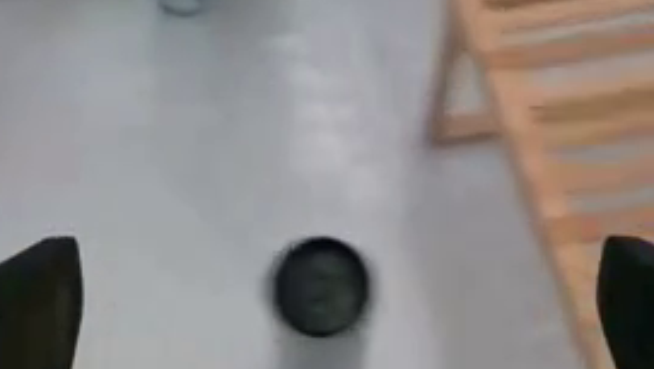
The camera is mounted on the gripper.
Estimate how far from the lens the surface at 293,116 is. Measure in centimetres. The surface at 293,116 sits about 63.2 centimetres away.
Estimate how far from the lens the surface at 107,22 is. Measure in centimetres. The surface at 107,22 sits about 67.8 centimetres away.
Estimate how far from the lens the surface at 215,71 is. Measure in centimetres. The surface at 215,71 sits about 65.4 centimetres away.
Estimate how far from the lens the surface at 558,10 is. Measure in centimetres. The surface at 558,10 sits about 46.8 centimetres away.
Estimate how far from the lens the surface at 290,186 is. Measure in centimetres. The surface at 290,186 sits about 60.2 centimetres away.
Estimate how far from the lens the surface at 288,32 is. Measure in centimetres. The surface at 288,32 sits about 67.4 centimetres away.
